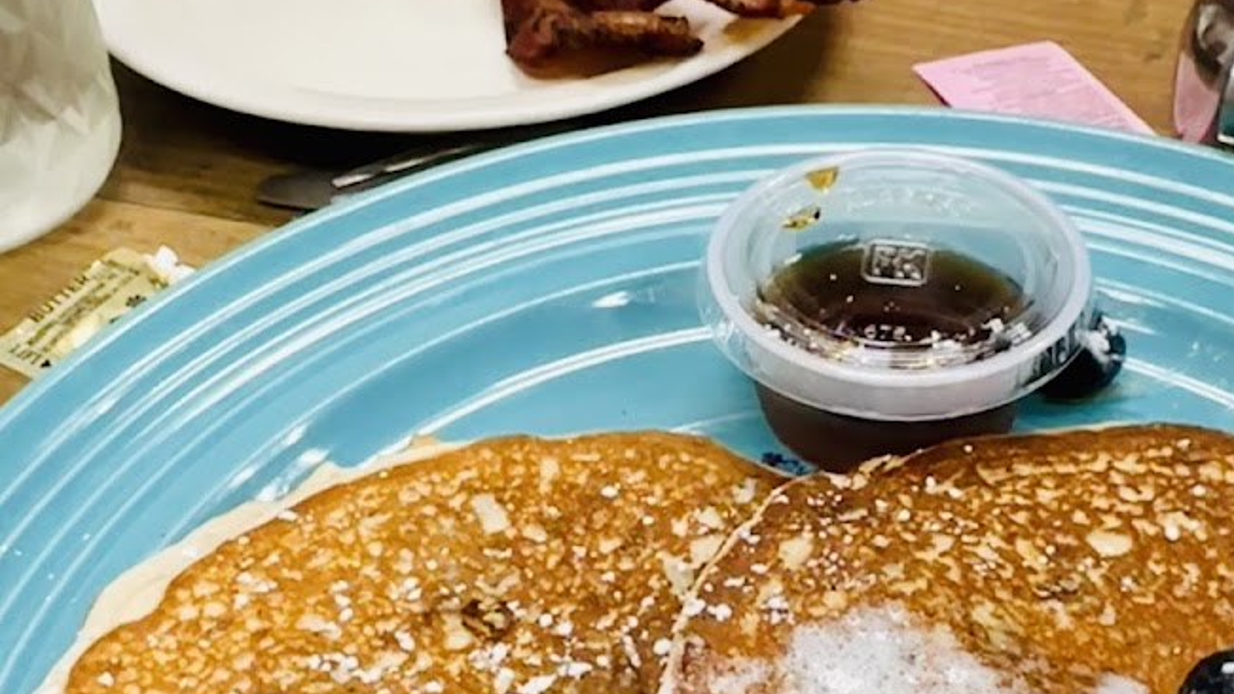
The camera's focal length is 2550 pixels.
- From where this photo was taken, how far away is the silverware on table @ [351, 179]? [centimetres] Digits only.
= 52.5
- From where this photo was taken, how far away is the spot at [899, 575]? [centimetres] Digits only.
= 43.8
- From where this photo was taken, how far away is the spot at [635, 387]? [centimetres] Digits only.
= 49.8
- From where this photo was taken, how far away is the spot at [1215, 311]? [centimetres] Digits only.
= 50.3
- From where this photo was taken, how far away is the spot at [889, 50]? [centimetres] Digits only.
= 57.1
